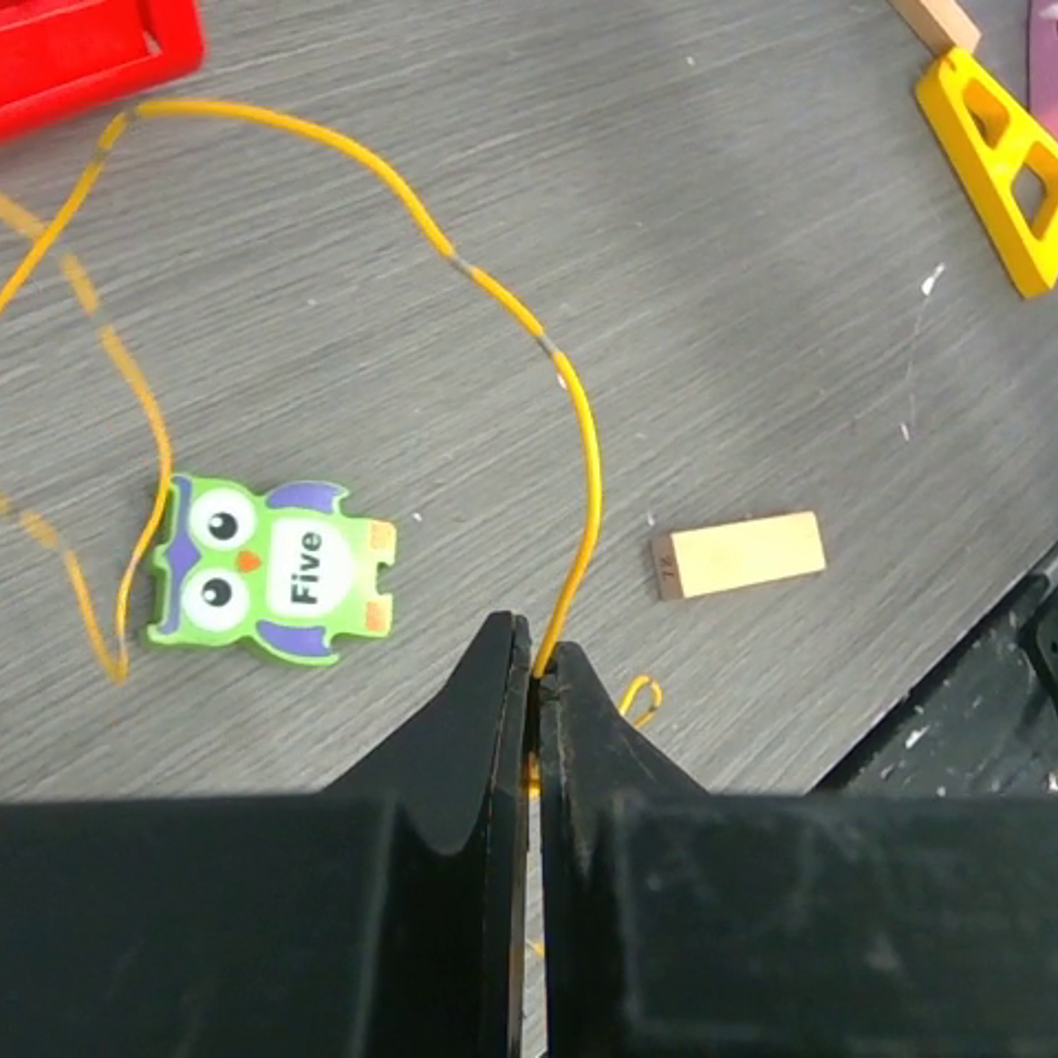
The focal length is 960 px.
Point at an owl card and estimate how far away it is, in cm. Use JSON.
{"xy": [263, 560], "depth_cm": 27.3}
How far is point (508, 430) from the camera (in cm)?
34.2
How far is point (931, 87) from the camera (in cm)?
49.2
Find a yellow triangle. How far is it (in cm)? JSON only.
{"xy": [997, 144], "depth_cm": 50.5}
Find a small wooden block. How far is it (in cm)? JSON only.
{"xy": [750, 552], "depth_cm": 37.1}
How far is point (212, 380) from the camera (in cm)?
29.3
